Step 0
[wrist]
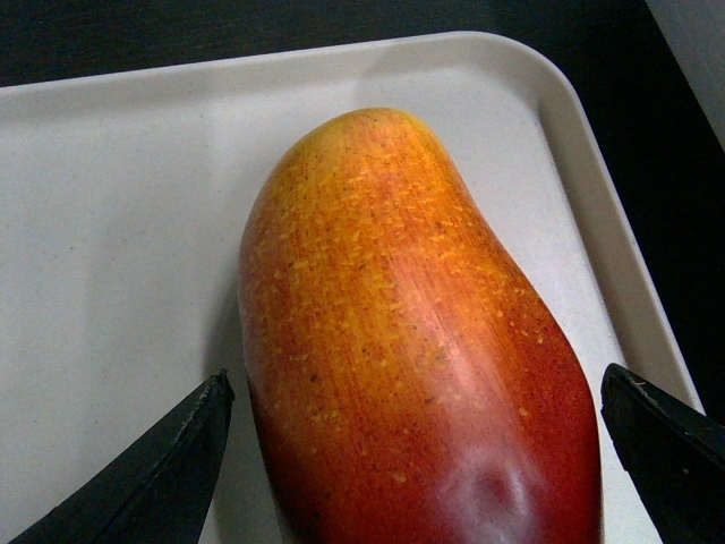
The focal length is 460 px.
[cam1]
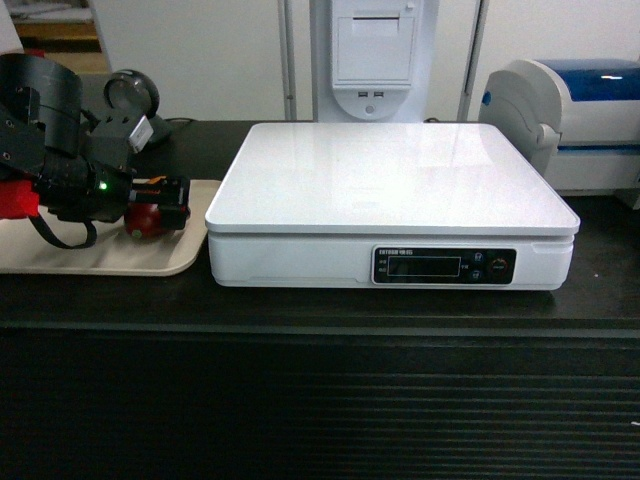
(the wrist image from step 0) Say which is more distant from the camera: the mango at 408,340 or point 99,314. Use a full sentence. Looking at the mango at 408,340 and point 99,314, the one further back is point 99,314.
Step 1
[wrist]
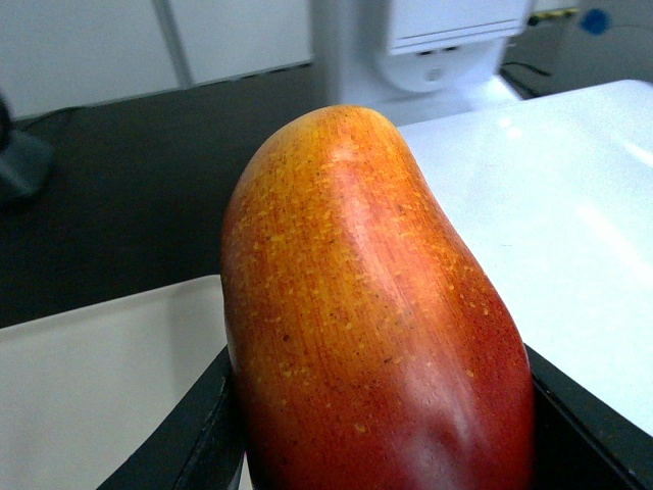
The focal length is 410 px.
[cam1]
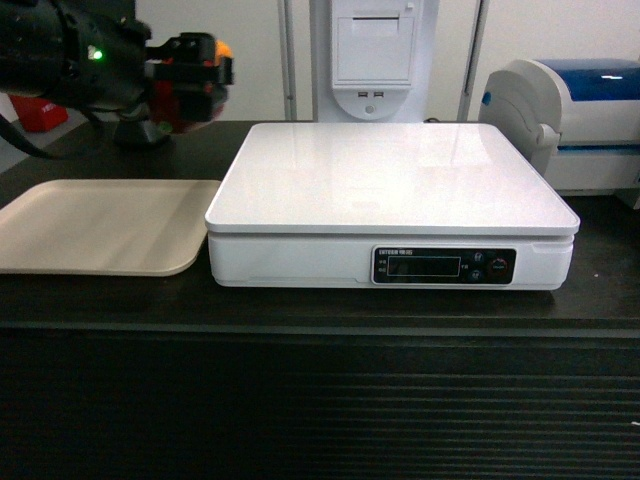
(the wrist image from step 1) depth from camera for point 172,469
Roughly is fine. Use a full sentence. Point 172,469 appears at a camera distance of 6 centimetres.
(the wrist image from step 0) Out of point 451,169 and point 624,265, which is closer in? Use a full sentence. Depth-wise, of point 451,169 and point 624,265, the nearer is point 451,169.
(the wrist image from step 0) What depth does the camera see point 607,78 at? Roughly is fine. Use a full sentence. Relative to the camera, point 607,78 sits at a depth of 15 centimetres.
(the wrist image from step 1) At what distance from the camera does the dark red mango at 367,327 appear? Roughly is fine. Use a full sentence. The depth of the dark red mango at 367,327 is 7 centimetres.
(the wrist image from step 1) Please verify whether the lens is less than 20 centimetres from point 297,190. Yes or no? yes
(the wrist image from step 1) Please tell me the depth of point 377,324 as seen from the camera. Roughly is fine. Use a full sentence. Point 377,324 lies at roughly 7 centimetres from the camera.
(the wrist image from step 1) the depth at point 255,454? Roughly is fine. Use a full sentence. The distance between the lens and point 255,454 is 7 centimetres.
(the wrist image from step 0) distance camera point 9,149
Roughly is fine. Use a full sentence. The camera sees point 9,149 at a depth of 14 centimetres.
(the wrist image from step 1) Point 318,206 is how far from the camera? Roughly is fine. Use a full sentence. The estimated depth of point 318,206 from the camera is 7 centimetres.
